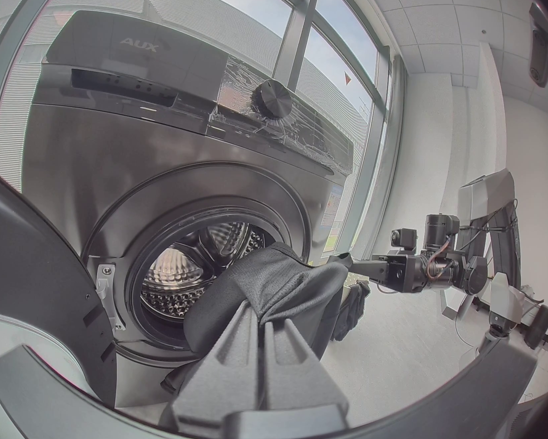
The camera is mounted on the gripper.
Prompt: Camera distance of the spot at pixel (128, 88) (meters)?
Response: I'd say 0.109 meters.

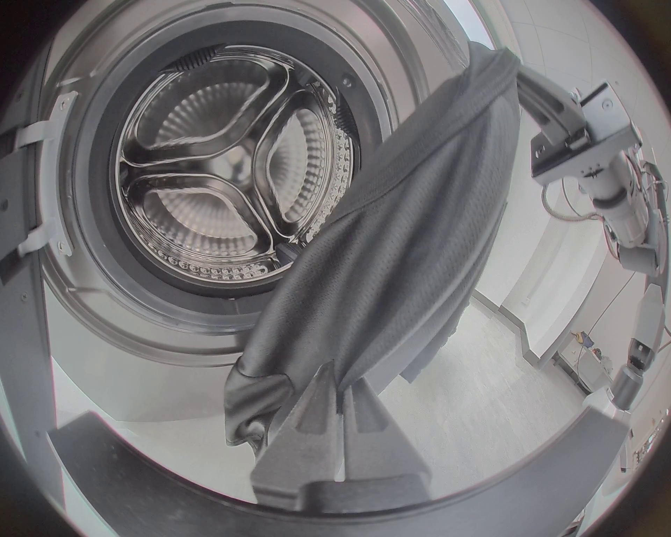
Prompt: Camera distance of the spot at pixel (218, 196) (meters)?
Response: I'd say 0.346 meters.

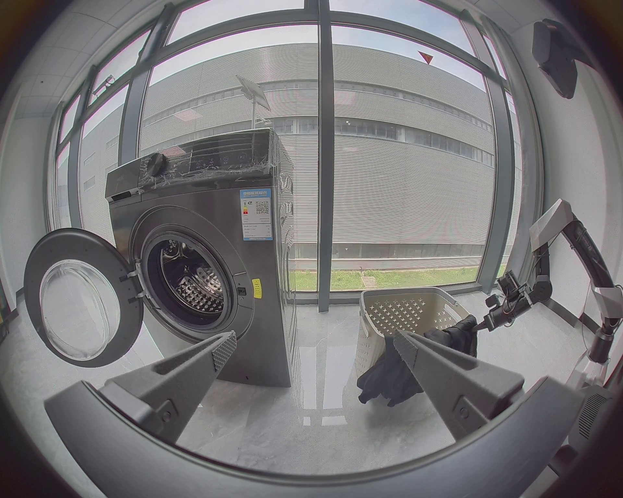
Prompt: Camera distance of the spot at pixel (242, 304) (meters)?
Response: I'd say 0.417 meters.

